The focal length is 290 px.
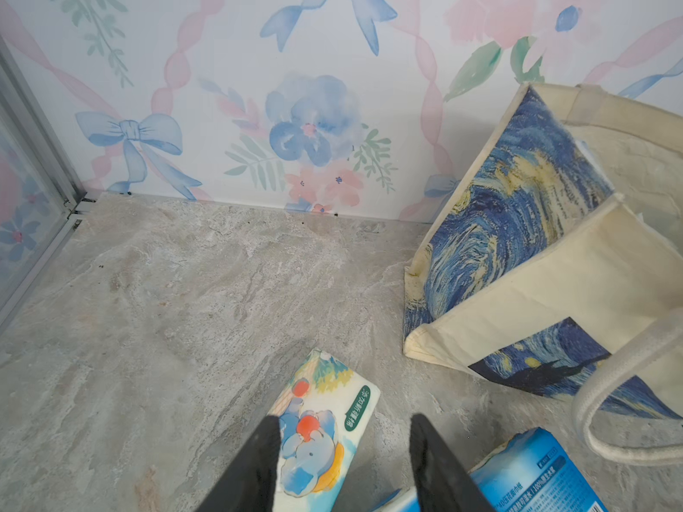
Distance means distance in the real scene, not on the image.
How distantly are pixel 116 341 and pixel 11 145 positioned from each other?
0.997ft

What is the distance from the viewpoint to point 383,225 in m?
0.560

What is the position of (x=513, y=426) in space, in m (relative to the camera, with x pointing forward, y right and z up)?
(0.362, 0.221, -0.205)

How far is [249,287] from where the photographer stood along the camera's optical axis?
42.3 centimetres

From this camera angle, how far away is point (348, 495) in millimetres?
290

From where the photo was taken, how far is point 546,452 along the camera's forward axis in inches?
11.16

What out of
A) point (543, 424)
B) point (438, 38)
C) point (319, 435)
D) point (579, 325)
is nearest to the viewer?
point (579, 325)

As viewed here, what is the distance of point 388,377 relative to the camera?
0.375 metres

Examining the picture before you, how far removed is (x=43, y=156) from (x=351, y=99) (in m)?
0.467

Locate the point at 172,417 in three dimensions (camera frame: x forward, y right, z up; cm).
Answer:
(30.7, -17.9, -16.0)

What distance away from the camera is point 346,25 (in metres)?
0.380

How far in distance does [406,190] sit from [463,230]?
0.232 m

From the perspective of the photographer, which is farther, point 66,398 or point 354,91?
point 354,91

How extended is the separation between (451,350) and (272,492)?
31.0cm

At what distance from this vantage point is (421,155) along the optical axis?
51.2 centimetres

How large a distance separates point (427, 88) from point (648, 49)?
321mm

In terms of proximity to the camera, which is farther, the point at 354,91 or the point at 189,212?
the point at 189,212

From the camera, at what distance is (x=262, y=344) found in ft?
1.222

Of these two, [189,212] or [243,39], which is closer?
[243,39]

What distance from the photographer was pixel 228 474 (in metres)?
0.068

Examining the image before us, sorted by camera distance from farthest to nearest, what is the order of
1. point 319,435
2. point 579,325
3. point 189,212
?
1. point 189,212
2. point 319,435
3. point 579,325

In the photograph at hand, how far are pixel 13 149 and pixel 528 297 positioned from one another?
2.154 feet

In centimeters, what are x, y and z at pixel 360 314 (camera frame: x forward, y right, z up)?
(42.6, 2.8, -8.2)
